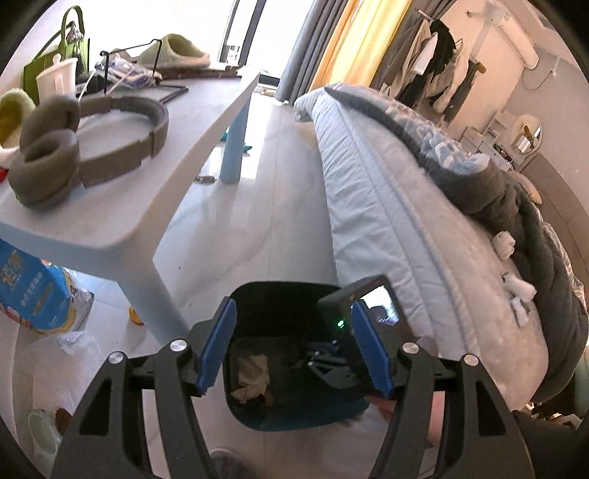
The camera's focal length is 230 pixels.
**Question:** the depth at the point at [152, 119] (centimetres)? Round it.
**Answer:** 20 cm

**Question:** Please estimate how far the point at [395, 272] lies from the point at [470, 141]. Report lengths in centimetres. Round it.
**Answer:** 252 cm

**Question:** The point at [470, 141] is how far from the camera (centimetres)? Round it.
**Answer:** 169 cm

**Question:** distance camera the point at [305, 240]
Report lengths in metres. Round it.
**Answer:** 0.80 m

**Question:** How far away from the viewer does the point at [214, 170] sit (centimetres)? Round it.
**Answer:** 88 cm

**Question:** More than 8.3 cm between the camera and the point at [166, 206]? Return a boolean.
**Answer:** true

